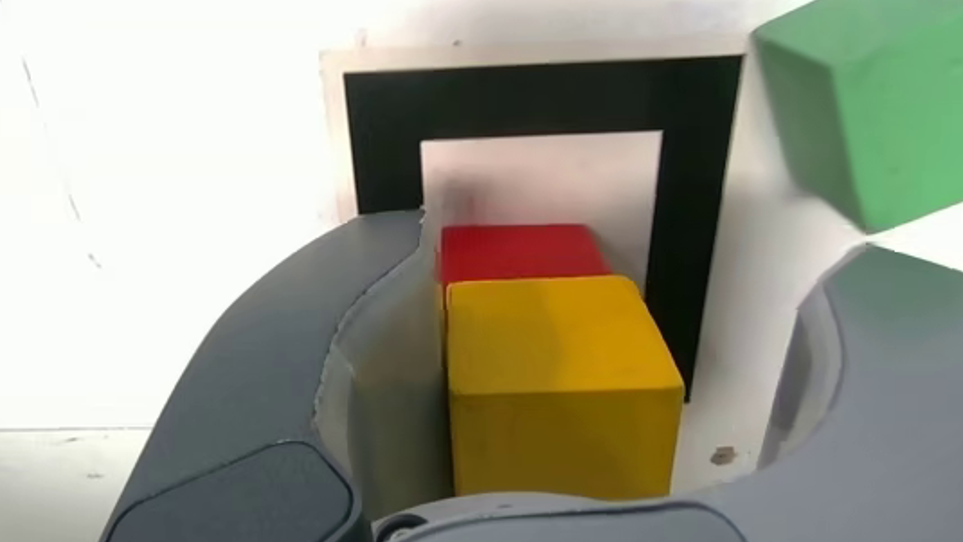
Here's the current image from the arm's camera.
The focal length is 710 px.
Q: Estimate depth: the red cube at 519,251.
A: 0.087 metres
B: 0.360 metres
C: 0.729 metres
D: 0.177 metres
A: D
